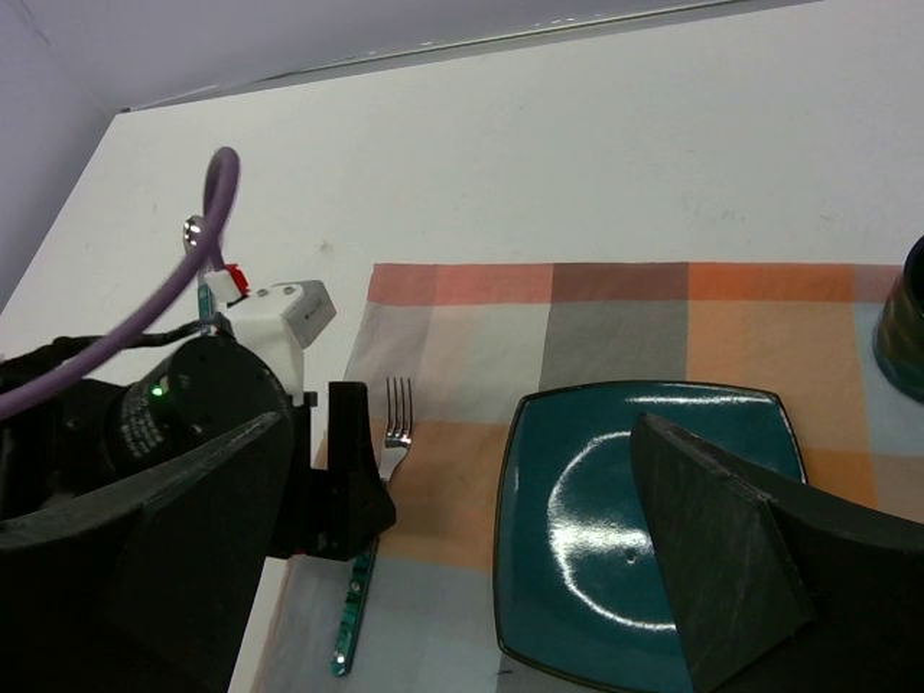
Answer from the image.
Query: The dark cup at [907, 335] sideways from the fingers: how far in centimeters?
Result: Best guess: 24.6 centimeters to the right.
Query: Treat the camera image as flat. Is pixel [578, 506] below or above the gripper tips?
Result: In the camera image, pixel [578, 506] is below the gripper tips.
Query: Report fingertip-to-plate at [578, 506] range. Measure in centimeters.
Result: I'd put it at 24.2 centimeters.
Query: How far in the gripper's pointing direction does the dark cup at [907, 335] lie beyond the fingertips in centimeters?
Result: Looks like 12.6 centimeters.
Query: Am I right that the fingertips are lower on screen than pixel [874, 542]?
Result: No.
